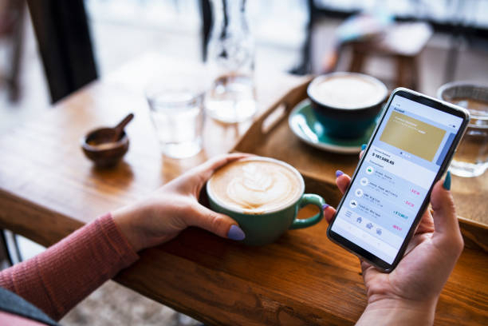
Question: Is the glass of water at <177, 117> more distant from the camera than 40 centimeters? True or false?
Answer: True.

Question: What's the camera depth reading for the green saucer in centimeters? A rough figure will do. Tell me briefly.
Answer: I'd say 84 centimeters.

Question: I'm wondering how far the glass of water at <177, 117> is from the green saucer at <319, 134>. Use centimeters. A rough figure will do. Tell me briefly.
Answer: Best guess: 18 centimeters.

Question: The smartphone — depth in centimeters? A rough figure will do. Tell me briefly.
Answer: About 64 centimeters.

